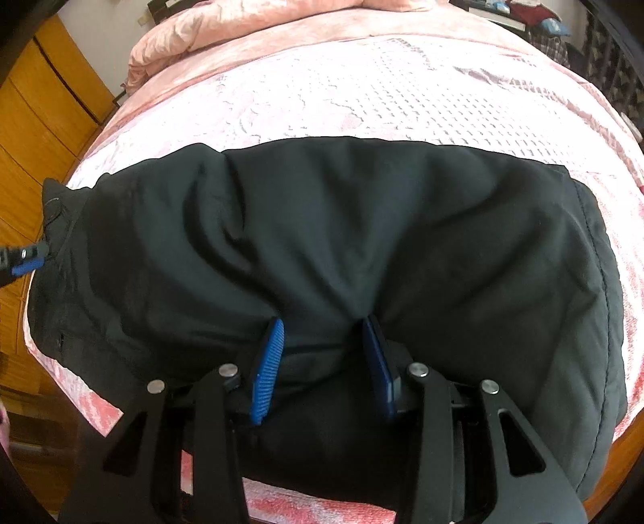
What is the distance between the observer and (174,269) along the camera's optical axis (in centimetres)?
11.3

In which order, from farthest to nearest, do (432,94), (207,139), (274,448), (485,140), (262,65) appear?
(262,65) → (207,139) → (432,94) → (485,140) → (274,448)

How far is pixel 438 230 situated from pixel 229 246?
4.09 inches

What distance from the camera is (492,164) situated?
118 mm

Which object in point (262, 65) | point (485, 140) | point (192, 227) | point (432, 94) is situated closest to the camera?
point (192, 227)

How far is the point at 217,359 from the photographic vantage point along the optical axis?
11.2cm

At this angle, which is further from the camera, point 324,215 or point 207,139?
point 207,139

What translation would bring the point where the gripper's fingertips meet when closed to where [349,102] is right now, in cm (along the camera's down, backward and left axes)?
(-20.9, -8.6, -2.7)

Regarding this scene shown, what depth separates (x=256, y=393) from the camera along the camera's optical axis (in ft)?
0.233

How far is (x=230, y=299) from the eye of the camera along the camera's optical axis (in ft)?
0.377

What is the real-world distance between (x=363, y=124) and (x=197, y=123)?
249 mm

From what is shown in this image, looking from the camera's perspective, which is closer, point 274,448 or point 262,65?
point 274,448

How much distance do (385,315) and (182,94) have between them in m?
0.574

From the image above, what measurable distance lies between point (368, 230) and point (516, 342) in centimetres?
9.2

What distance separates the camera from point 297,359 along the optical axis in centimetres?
11.3

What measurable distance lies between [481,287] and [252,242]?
0.361 feet

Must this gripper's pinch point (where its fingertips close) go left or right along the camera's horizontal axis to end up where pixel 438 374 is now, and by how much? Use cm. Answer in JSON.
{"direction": "right", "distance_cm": 3.9}

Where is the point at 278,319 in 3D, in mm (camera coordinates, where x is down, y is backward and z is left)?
(23, -112, 20)

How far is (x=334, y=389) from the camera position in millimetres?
107

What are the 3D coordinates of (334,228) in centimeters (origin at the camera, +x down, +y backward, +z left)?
(-1.9, -11.7, -0.5)

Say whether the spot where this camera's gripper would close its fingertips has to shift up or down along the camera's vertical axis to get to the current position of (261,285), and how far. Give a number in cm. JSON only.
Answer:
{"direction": "up", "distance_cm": 2.9}

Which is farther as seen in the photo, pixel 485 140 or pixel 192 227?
pixel 485 140

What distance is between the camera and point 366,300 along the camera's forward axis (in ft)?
0.379

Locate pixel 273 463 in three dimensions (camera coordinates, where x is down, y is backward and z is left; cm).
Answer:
(9.5, -9.3, 2.4)

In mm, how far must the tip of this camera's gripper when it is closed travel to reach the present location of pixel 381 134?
168

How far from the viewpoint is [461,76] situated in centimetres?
20.2

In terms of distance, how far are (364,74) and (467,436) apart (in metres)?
0.344
